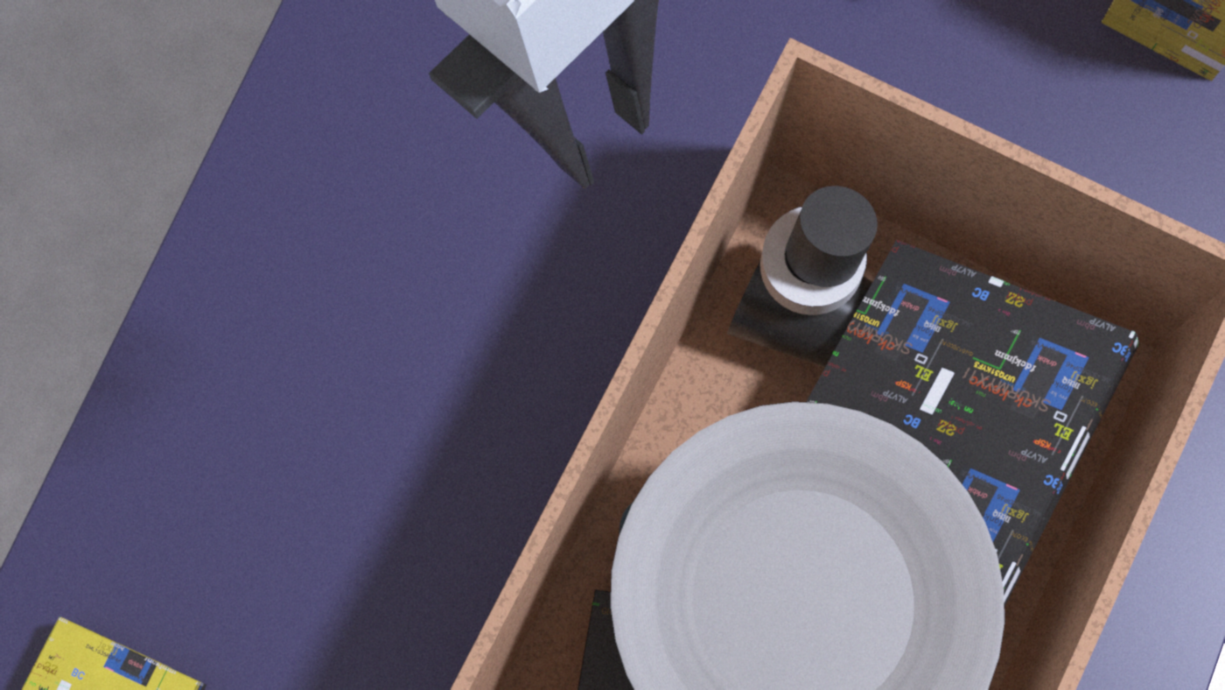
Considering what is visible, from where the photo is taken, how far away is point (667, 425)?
1.126 m

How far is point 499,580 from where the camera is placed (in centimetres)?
110.8

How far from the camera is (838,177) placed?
1.129 m

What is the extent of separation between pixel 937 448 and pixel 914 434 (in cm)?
1.4

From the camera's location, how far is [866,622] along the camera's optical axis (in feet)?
3.229

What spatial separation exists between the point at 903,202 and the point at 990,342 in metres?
0.114

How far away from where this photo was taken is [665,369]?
1134 millimetres

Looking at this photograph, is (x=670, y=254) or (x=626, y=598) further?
(x=670, y=254)

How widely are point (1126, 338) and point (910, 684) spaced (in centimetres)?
21.2

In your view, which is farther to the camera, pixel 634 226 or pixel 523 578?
pixel 634 226

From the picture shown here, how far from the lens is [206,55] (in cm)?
196.8

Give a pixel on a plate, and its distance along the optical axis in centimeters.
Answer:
(806,562), 98.9 centimeters

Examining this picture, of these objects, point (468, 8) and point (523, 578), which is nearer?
point (468, 8)

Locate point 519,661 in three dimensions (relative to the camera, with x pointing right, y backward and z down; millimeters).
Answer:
(-51, -1095, 174)

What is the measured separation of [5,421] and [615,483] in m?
0.956

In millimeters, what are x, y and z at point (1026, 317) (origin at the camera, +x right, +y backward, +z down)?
(217, -1041, -14)

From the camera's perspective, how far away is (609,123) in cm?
117.1

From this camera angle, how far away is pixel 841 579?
0.988 meters
